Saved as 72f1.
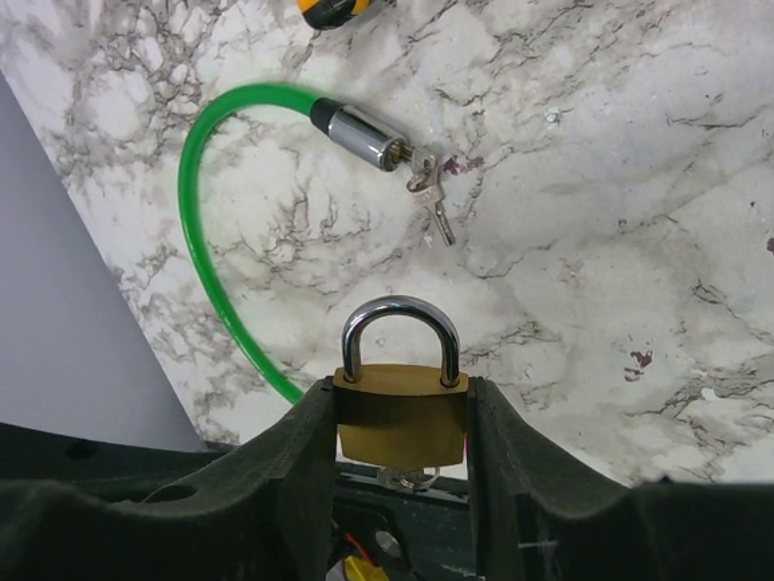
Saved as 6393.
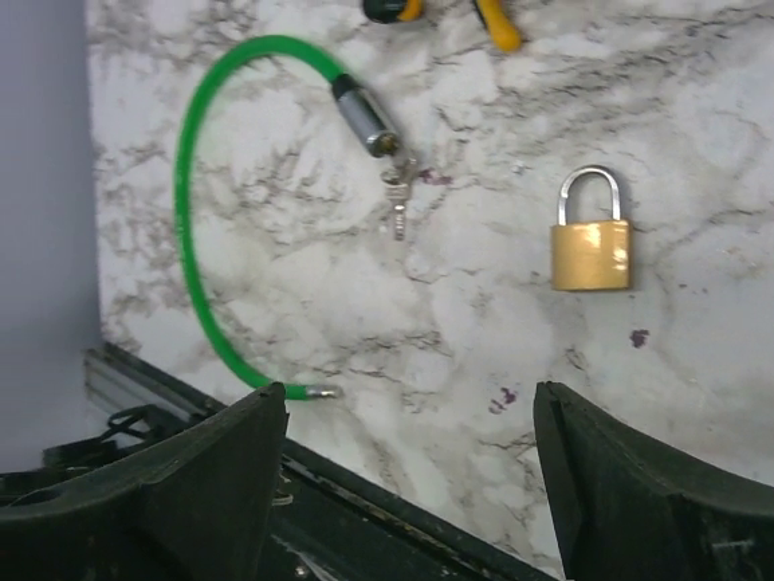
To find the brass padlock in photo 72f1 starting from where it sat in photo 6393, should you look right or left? left
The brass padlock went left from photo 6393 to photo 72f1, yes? yes
